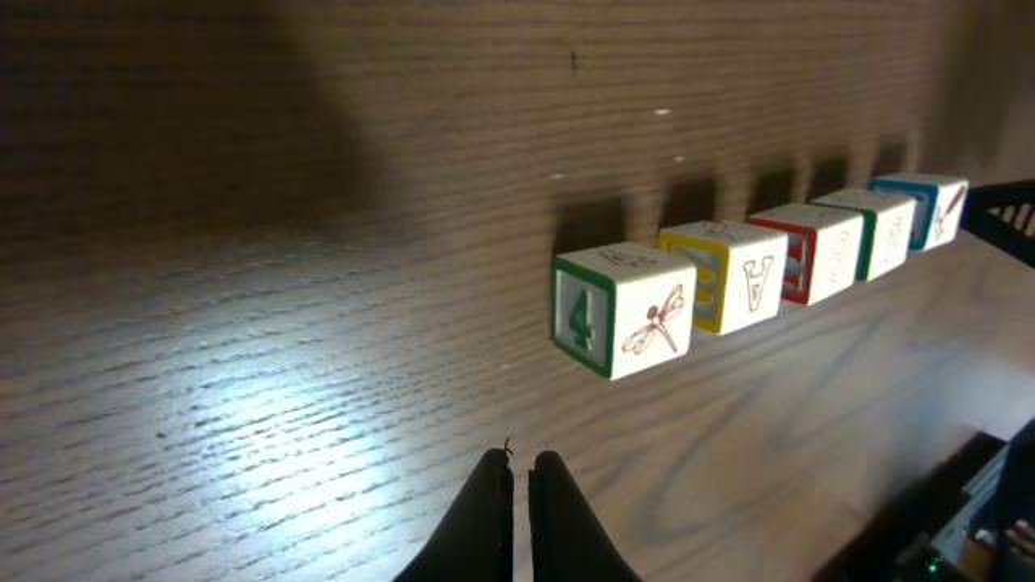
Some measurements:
> To slide the whitish block @ (885, 209) toward the small whitish printed cube @ (623, 283), which way do I push it, left or right, from the camera's view?
Left
> In a left-right mirrored copy of the photo, which side of the whitish block @ (885, 209) is the small whitish printed cube @ (623, 283) on, left or right?
Right
